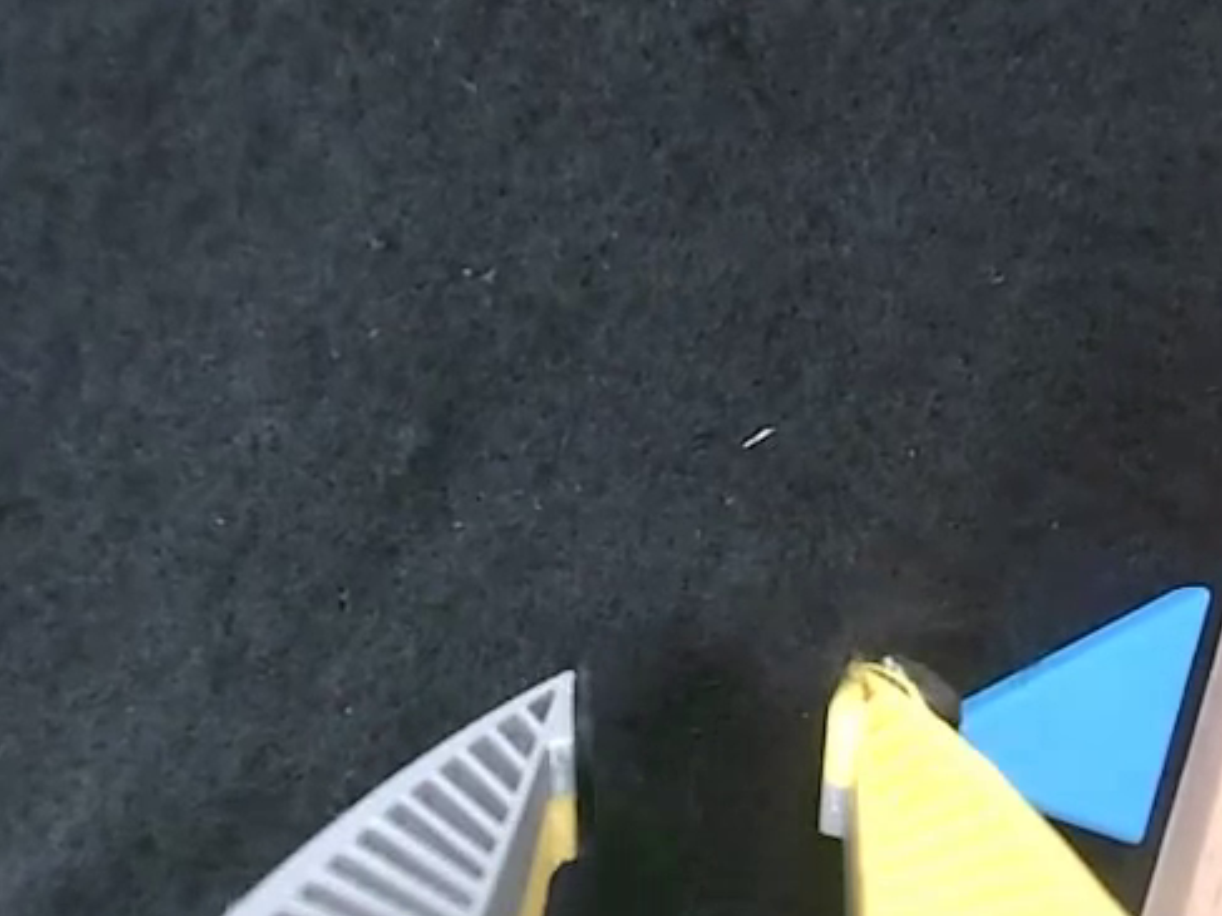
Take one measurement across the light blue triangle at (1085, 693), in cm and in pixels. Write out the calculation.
Actual span ≈ 2.1 cm
Endpoints: (1011, 673), (1178, 719)
Apparent span = √((1178 − 1011)² + (719 − 673)²) = 173 px
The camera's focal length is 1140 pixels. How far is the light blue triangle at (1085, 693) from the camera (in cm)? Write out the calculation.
Distance = focal length × actual span ÷ apparent span = 1140 × 2.1 ÷ 173 = 13.8 cm
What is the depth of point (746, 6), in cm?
15.0
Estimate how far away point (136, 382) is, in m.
0.140
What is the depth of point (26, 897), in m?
0.135
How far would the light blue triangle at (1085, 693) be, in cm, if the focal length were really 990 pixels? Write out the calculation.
Distance = focal length × actual span ÷ apparent span = 990 × 2.1 ÷ 173 = 12.0 cm
